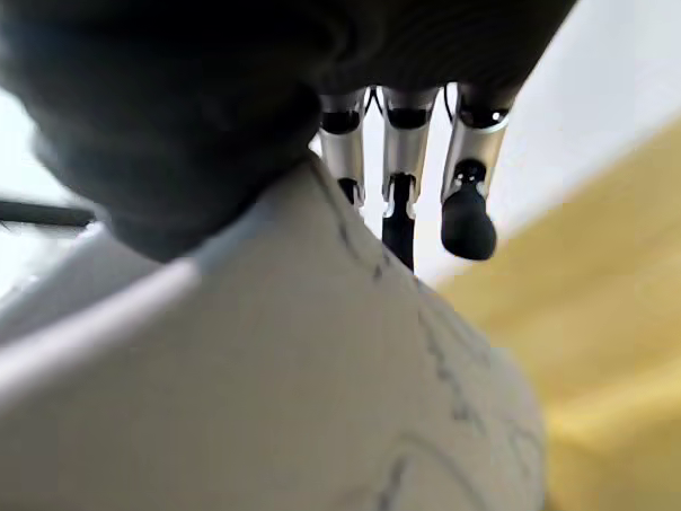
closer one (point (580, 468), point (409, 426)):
point (409, 426)
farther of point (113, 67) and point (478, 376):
point (478, 376)
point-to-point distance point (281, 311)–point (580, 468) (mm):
138
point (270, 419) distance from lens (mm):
60
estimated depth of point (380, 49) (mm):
60
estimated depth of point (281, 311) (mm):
68
